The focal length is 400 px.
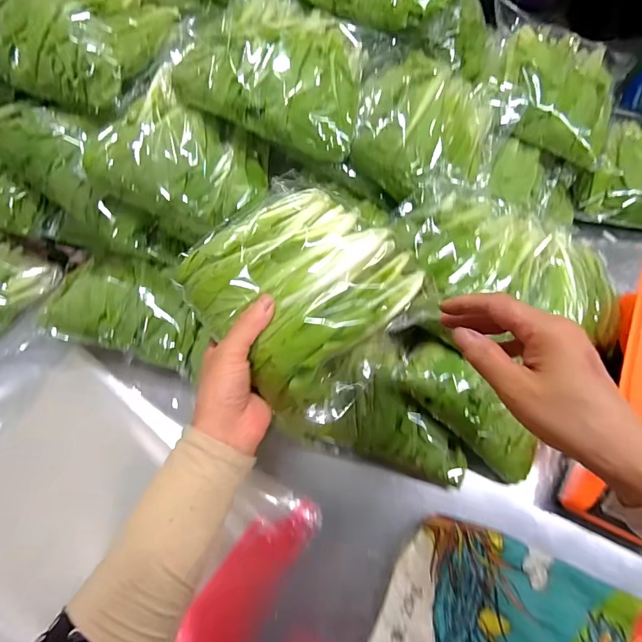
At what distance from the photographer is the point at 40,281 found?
1.720 ft

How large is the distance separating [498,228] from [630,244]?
0.390m

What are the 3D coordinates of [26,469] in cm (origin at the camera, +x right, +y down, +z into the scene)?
(-36.2, 18.2, 47.0)

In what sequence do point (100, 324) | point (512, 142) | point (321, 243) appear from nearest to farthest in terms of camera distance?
point (321, 243) < point (100, 324) < point (512, 142)

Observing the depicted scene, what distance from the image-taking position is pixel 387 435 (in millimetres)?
456

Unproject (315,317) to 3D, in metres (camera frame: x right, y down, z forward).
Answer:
(-0.005, -0.002, 0.320)

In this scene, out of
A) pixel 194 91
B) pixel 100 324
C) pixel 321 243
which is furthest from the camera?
pixel 100 324

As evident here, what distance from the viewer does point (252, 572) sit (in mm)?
431

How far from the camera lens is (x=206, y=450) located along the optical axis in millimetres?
277

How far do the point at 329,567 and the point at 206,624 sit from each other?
148 millimetres

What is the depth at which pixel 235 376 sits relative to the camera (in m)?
0.298

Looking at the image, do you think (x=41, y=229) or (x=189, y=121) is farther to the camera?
(x=41, y=229)

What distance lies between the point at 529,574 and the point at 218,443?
0.407 m

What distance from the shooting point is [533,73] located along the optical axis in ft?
1.769

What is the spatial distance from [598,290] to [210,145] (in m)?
0.491

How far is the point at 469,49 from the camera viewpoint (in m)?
0.569

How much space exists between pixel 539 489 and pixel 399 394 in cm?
22.8

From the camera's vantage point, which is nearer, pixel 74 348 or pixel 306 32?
pixel 306 32

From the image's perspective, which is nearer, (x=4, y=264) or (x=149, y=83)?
(x=149, y=83)

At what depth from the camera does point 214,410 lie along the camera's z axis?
0.288m

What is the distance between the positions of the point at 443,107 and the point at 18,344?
0.619m

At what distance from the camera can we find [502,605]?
1.453 feet

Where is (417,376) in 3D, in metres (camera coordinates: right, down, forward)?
(0.103, 0.060, 0.434)
